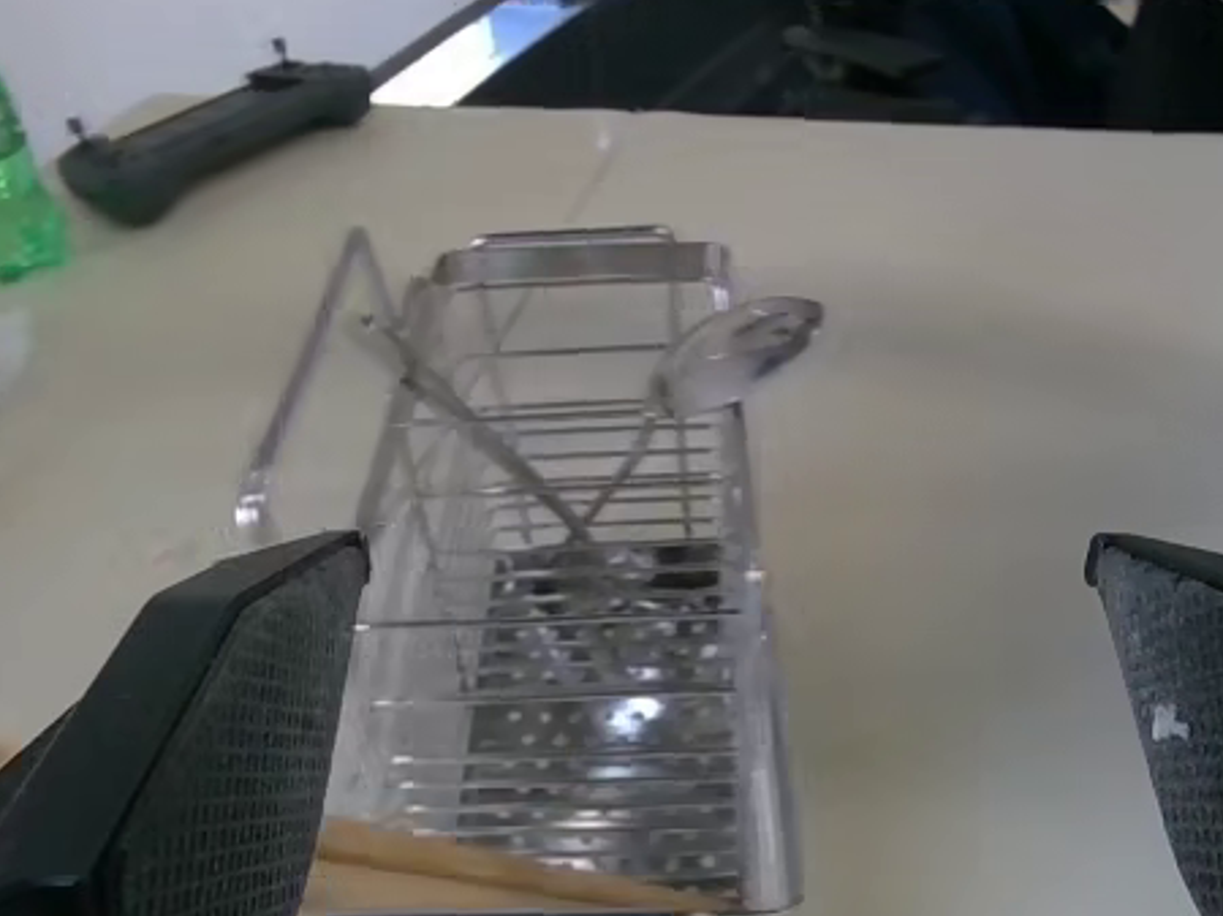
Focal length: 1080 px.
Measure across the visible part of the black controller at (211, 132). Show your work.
Actual size ~ 20.8 cm
Endpoints: (69, 188), (366, 73)
Apparent size = sqrt((366 - 69)**2 + (188 - 73)**2) = 318 px
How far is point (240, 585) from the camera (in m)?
0.08
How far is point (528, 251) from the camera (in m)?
0.29
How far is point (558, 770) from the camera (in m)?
0.32
